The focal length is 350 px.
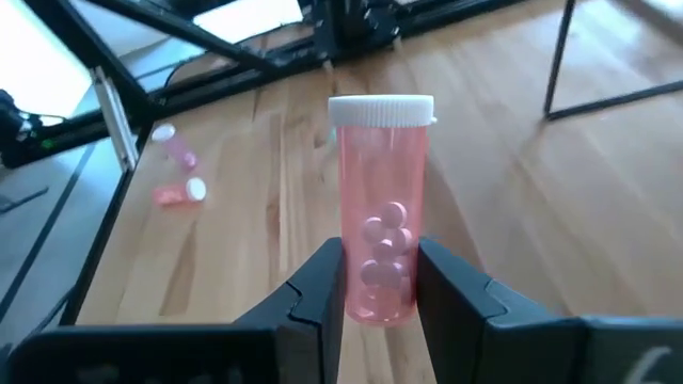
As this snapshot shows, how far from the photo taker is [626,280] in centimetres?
24.2

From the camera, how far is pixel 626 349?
35 millimetres

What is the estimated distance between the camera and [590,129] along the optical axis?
0.33 metres

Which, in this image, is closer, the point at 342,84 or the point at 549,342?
the point at 549,342

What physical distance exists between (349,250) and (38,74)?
3.38 metres

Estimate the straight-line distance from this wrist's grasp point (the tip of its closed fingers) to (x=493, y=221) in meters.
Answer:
0.22

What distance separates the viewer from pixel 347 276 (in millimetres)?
101

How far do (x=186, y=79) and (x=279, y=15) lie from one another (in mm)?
238

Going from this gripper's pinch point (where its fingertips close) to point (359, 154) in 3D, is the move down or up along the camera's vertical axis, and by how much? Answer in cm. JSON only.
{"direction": "up", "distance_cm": 2.8}

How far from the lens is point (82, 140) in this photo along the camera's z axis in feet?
1.90

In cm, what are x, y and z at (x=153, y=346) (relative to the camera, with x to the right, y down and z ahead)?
(-2.0, 1.6, 3.5)

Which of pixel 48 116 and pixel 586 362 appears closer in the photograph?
pixel 586 362

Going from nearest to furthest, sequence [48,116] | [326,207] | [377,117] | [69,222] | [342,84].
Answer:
[377,117], [326,207], [342,84], [48,116], [69,222]

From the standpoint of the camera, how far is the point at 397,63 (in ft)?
1.57

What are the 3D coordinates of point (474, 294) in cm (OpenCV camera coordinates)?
(2.5, 2.0, 6.8)

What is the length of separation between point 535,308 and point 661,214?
0.937ft

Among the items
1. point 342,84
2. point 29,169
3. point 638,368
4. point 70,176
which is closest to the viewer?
point 638,368

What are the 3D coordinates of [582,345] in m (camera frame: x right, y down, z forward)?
(0.026, 0.017, 0.038)

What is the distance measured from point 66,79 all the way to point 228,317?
3.34m

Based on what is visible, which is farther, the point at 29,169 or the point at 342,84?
the point at 29,169

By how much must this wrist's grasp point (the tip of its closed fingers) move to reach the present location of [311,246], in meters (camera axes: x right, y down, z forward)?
(-0.045, 0.033, 0.222)

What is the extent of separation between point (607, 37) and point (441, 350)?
1.565ft

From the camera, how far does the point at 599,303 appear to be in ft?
0.78

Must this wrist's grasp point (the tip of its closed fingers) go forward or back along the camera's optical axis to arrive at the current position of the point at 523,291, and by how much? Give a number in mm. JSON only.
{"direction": "forward", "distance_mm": 146}

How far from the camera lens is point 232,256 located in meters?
0.35

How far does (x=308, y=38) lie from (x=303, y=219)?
0.34 m

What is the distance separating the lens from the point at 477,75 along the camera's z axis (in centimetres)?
42.1
